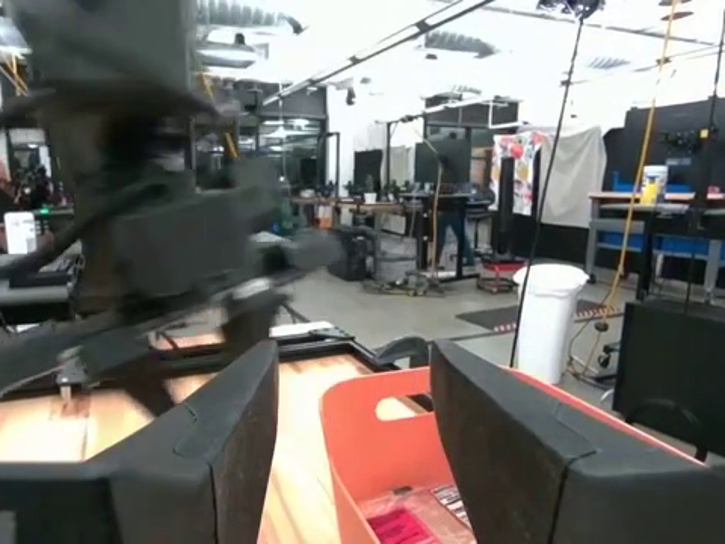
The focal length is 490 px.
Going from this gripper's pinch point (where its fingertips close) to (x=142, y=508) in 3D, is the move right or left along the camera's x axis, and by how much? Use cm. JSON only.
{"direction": "left", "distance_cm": 1.7}

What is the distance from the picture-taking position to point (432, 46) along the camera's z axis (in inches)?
205.17

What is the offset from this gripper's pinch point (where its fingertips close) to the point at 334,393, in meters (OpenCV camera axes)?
(-0.023, 0.079, 0.284)

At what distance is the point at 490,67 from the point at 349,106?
1.564 meters

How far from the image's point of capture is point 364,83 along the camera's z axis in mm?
5491

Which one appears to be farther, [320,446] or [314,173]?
[314,173]

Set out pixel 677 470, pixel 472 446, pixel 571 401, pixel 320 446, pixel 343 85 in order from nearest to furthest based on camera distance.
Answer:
pixel 677 470 → pixel 472 446 → pixel 571 401 → pixel 320 446 → pixel 343 85

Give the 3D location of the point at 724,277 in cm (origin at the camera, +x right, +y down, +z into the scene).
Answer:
(264.6, 4.0, 383.8)

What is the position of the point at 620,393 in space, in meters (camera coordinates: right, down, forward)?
(1.119, 0.533, 2.238)

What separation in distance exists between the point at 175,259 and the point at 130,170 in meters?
0.042

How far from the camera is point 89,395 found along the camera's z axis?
61.1 centimetres

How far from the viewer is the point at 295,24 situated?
15.563 feet

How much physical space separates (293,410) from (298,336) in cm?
23.7

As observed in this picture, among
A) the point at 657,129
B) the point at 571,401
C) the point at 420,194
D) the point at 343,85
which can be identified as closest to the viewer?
the point at 571,401

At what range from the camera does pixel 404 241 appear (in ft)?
17.177

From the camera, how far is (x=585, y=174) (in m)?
4.973

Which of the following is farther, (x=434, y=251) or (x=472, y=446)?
(x=434, y=251)

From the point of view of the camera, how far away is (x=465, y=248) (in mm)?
4850

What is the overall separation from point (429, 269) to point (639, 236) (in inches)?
73.95

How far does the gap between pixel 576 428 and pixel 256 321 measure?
20.3cm

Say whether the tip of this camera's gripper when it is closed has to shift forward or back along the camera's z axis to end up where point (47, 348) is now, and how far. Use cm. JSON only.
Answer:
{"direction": "forward", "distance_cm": 9.3}

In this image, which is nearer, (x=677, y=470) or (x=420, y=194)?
(x=677, y=470)

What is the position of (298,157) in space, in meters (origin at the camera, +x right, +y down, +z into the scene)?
(-0.743, -1.302, 5.543)

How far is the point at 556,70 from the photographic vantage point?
5.421 meters

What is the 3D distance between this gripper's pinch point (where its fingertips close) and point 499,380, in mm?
33

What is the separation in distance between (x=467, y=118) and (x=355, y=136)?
124.6 cm

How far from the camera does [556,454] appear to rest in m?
0.063
